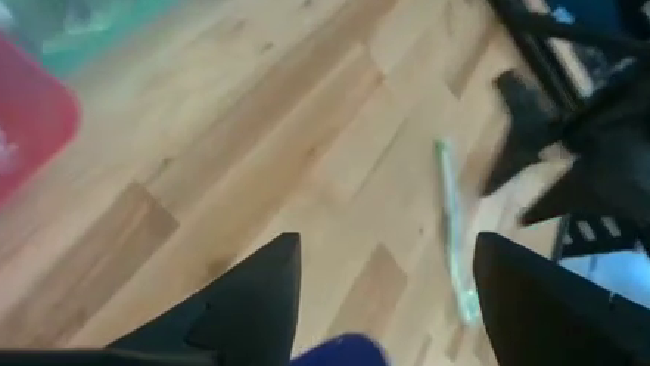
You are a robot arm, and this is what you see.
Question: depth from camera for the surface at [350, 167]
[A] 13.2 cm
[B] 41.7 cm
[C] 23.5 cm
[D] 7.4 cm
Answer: B

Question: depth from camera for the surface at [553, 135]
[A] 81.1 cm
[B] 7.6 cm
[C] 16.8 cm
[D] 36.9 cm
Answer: D

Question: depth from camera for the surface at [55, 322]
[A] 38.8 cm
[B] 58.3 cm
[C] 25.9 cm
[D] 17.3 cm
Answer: C

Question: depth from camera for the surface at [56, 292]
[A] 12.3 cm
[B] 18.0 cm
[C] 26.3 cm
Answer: C

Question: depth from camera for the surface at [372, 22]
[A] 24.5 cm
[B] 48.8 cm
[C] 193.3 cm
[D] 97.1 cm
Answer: B

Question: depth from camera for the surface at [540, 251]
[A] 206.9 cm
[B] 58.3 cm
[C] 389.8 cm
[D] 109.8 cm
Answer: B

